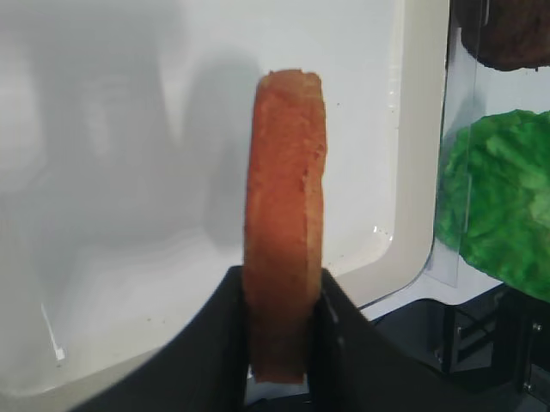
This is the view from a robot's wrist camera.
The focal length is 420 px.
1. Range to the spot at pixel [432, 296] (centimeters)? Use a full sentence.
Measured from the camera, the spot at pixel [432, 296] is 32.6 cm away.
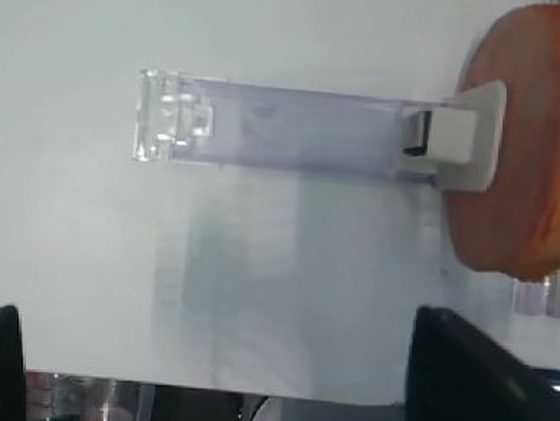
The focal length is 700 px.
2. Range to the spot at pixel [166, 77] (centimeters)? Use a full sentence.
Measured from the camera, the spot at pixel [166, 77] is 28.8 cm away.
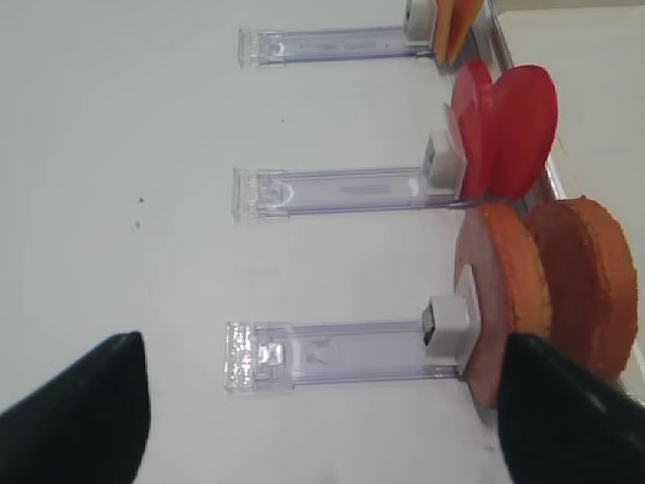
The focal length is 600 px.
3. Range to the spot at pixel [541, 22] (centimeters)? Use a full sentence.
Measured from the camera, the spot at pixel [541, 22] is 48.2 cm away.
